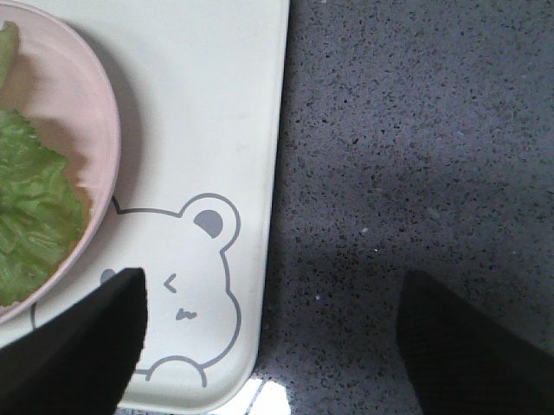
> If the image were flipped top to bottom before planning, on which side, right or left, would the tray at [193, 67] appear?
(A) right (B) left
B
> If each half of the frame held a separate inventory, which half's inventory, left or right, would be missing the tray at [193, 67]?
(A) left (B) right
B
